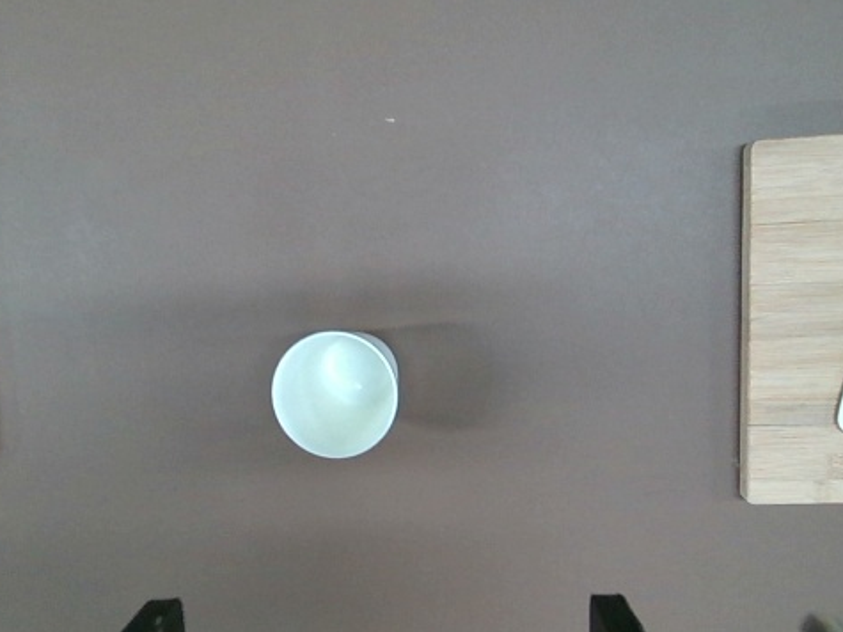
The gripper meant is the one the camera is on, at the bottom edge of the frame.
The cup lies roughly 33.0 cm from the fingertips.
